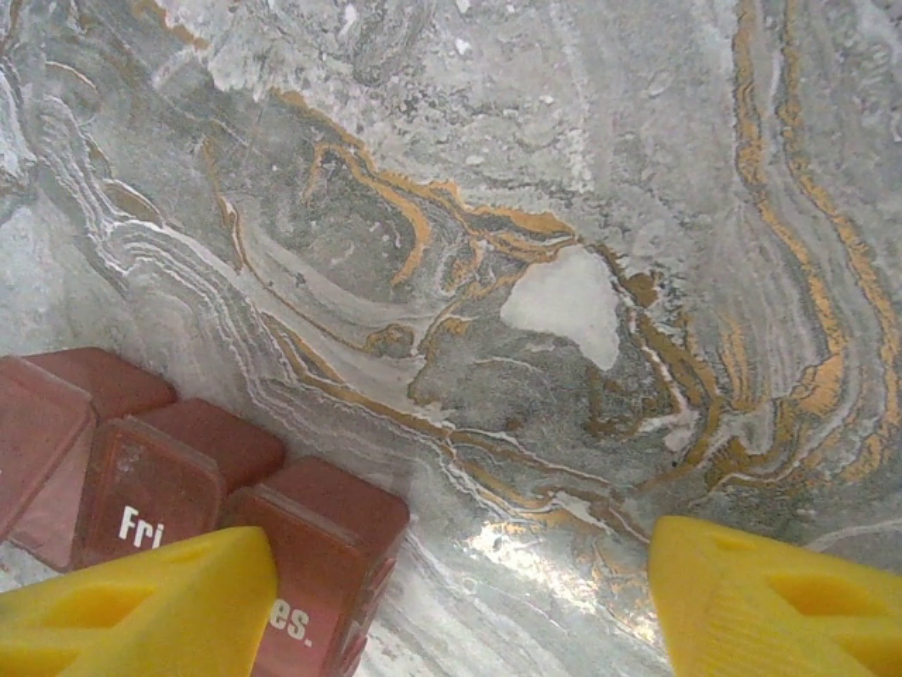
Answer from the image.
Tell me how far the end effector's fingertips are from the containers at (183,480). Spell it out. Forty-nine millimetres
